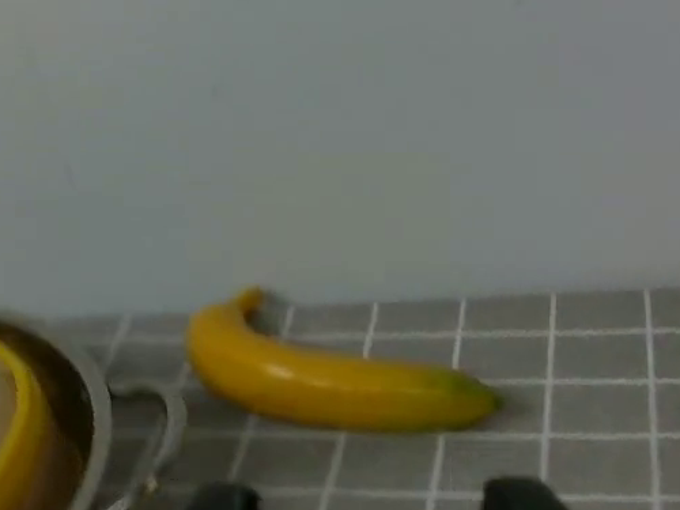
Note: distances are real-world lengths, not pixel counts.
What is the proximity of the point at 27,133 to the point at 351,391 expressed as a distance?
23.0 centimetres

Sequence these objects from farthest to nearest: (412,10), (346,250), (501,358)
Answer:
(346,250) > (501,358) > (412,10)

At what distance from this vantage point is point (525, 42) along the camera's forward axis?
58.5cm

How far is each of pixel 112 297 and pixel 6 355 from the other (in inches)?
6.89

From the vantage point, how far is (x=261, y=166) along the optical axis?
0.649 metres

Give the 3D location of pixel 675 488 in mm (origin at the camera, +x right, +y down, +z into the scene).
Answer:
(144, 100, 532)

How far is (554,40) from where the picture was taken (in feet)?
1.910

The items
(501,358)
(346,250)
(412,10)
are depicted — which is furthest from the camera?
(346,250)

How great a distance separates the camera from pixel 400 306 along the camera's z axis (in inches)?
26.82

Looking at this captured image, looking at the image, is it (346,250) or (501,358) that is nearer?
(501,358)

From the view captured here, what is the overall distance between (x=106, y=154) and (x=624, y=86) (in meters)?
0.271

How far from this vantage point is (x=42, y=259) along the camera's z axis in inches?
27.94

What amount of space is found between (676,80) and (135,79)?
0.267m

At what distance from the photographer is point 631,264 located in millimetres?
654

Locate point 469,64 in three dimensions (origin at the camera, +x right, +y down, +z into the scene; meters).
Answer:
(0.063, -0.092, 0.596)

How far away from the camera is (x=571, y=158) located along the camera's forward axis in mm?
619

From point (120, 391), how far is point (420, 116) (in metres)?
0.215

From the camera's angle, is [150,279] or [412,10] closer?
[412,10]

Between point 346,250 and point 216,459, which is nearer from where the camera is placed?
point 216,459

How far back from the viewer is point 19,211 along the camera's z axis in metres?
0.691

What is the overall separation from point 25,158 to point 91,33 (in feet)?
0.299

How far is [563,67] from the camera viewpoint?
1.936ft

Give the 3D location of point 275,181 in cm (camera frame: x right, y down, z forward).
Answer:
(-3.4, -3.9, 65.4)
